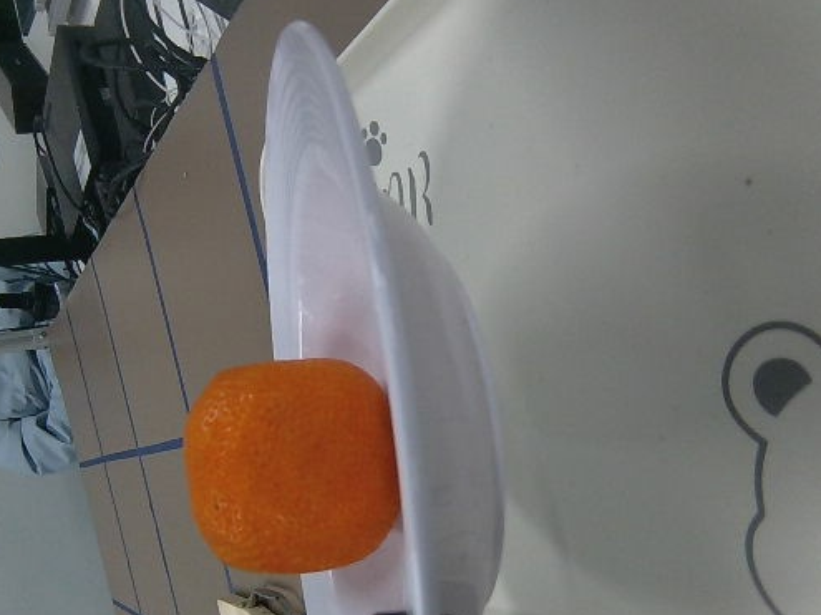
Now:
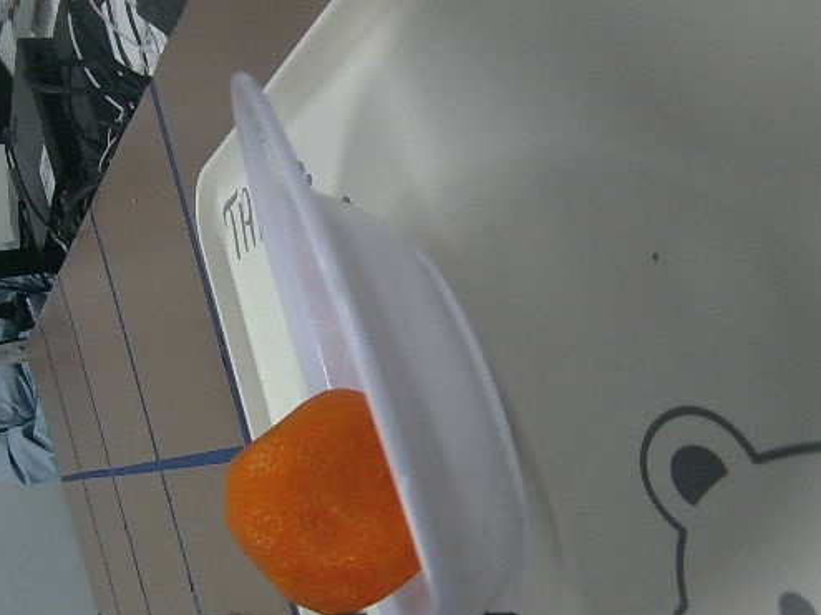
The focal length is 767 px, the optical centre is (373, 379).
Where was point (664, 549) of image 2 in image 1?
[742, 462]
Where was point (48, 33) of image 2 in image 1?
[87, 22]
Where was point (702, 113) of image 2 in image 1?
[799, 44]
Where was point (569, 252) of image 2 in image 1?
[657, 186]
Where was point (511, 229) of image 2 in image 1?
[597, 169]
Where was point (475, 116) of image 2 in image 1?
[564, 64]
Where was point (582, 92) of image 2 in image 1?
[678, 32]
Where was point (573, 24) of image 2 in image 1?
out of view
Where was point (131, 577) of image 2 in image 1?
[154, 558]
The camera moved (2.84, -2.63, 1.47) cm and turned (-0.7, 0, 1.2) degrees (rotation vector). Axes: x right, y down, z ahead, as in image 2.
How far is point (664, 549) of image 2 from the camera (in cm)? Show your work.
Same point in image 1: (742, 462)
Lens distortion: small
Without the rotation = (742, 462) rotated by (0.7, 0, -1.2) degrees = (743, 445)
Disparity in y = 445 − 549 = -104 px
Pixels from centre = 445 − 379 = 66 px
Depth = (focal length × move down − pixels from centre × move ahead) ÷ disparity = (767 × (-2.63) − 66 × 1.47) ÷ (-104) = (-2017.21 − 97.02) ÷ (-104) = -2114.23 ÷ (-104) = 20.3 cm
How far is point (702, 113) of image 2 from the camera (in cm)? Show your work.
Same point in image 1: (799, 44)
Lens distortion: small
Without the rotation = (799, 44) rotated by (0.7, 0, -1.2) degrees = (794, 24)
Disparity in x = 794 − 702 = 92 px
Pixels from centre = 794 − 373 = 421 px
Depth = (focal length × move right − pixels from centre × move ahead) ÷ disparity = (767 × 2.84 − 421 × 1.47) ÷ 92 = (2178.28 − 618.87) ÷ 92 = 1559.41 ÷ 92 = 17.0 cm
